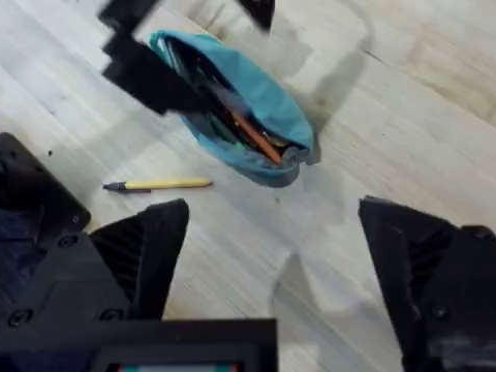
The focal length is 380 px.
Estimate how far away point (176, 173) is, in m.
0.48
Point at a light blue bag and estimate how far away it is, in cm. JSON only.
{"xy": [272, 106], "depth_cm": 39.3}
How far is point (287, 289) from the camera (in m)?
0.42
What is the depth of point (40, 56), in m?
0.57
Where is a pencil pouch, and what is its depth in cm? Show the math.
Position in the image: (238, 89)
Endpoints: (196, 137), (258, 68)
Apparent size = sqrt((258 - 196)^2 + (137 - 68)^2) = 93 px
Actual size ≈ 10.0 cm
Depth = focal length * actual size / apparent size = 380 * 10.0 / 93 = 40.9 cm
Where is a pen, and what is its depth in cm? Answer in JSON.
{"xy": [194, 182], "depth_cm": 46.7}
